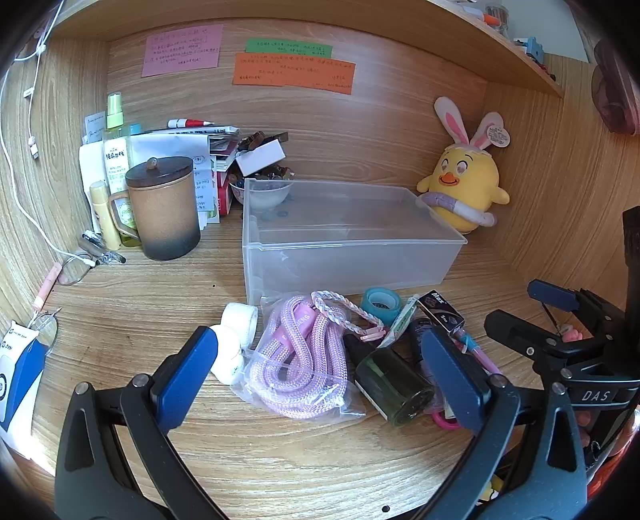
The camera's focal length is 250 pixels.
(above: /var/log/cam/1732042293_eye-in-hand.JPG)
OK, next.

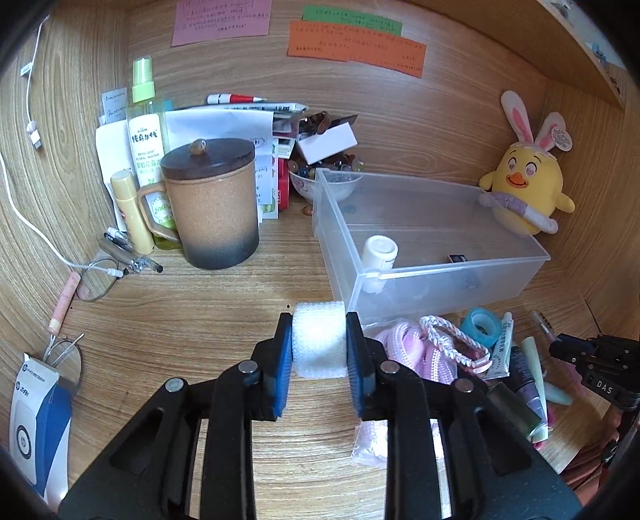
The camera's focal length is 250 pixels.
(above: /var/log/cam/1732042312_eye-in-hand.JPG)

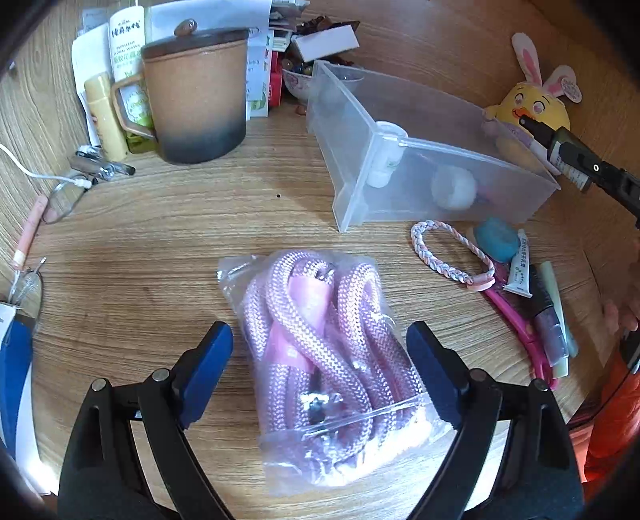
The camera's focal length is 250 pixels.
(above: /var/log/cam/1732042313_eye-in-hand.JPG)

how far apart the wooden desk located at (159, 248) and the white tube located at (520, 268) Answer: 10.4 inches
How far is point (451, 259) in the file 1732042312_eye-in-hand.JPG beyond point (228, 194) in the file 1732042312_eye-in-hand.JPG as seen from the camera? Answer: 3.3 inches
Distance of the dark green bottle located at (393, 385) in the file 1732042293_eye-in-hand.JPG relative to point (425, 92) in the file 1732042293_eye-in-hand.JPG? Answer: 19.9 inches
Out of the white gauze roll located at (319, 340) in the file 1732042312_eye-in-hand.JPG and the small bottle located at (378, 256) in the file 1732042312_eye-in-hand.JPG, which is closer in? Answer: The white gauze roll
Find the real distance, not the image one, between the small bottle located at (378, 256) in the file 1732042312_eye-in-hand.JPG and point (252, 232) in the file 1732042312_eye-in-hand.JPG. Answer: 5.0 inches
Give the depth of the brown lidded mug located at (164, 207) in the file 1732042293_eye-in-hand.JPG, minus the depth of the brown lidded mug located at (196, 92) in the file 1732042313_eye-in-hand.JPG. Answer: 3.9 inches
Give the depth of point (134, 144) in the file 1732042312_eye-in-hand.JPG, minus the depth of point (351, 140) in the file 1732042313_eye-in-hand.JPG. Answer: 1.2 inches
